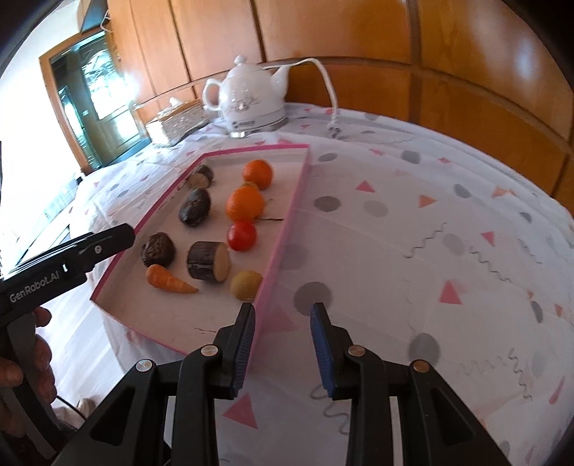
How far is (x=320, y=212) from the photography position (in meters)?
0.239

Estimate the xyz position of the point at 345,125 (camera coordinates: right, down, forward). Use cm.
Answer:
(13.6, -26.9, 40.8)

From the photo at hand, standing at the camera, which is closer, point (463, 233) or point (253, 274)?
point (253, 274)

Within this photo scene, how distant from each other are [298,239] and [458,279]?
0.170m

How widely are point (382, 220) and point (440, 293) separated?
0.102m

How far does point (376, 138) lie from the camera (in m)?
0.353

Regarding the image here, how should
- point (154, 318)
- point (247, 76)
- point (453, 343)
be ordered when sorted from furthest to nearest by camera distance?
point (247, 76) > point (154, 318) > point (453, 343)

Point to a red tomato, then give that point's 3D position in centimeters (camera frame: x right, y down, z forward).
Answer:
(241, 235), at (-3.7, -1.3, 20.1)

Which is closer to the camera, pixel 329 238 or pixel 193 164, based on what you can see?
pixel 329 238

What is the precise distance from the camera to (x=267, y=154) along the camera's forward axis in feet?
1.047

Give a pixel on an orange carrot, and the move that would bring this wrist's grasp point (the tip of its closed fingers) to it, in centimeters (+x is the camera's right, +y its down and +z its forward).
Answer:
[169,280], offset (-10.7, -0.8, 5.7)

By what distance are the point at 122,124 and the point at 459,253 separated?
15.149 ft

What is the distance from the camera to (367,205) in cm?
24.0

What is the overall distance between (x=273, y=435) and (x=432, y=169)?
0.377m

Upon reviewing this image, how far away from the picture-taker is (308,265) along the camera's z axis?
19.6 cm

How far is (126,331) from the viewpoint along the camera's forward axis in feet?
0.577

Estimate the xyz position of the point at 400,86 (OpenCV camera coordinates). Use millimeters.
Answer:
(239, -330, 304)

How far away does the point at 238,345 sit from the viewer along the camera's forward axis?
0.080m

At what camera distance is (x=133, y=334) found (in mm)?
172

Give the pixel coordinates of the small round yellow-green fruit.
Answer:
[246, 284]

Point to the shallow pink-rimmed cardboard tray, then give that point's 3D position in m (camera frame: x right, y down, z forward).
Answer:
[283, 229], at (0.002, -0.017, 0.187)
